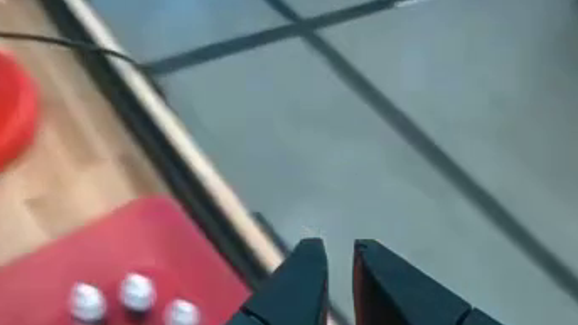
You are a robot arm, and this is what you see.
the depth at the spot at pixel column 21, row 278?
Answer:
About 315 millimeters
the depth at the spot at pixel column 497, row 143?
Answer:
About 1910 millimeters
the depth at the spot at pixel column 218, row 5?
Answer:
About 2142 millimeters
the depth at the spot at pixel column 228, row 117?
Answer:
About 1746 millimeters
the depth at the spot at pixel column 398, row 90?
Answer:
About 1997 millimeters
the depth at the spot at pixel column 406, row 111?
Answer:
About 1927 millimeters
